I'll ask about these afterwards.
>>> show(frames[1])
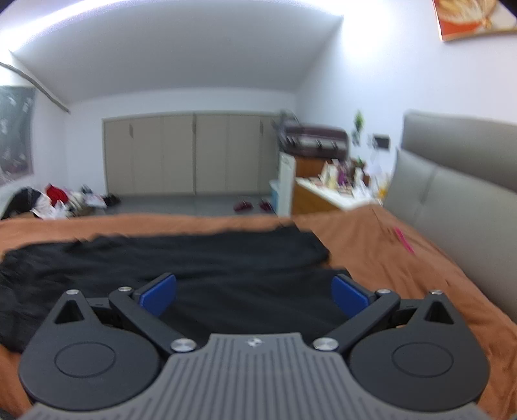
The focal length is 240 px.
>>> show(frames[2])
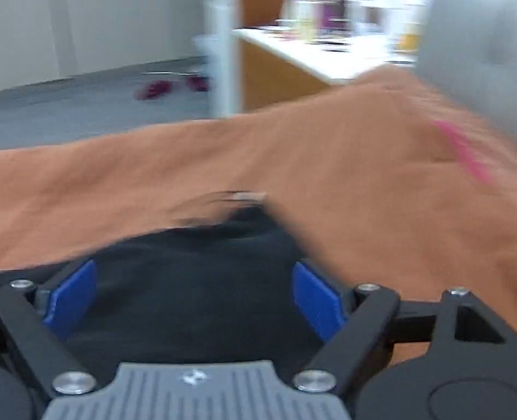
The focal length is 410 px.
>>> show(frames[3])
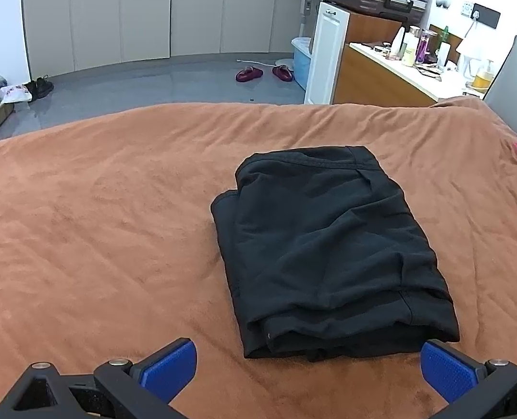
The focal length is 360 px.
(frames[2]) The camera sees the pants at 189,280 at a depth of 325 mm.
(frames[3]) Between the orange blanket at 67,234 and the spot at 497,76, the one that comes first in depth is the orange blanket at 67,234.
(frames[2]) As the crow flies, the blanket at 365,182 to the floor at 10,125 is 2300 mm.
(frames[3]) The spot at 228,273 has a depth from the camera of 414 mm.
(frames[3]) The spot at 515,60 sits 855 mm from the camera.
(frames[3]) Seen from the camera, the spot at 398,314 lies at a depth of 362 mm.
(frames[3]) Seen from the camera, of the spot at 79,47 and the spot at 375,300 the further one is the spot at 79,47.
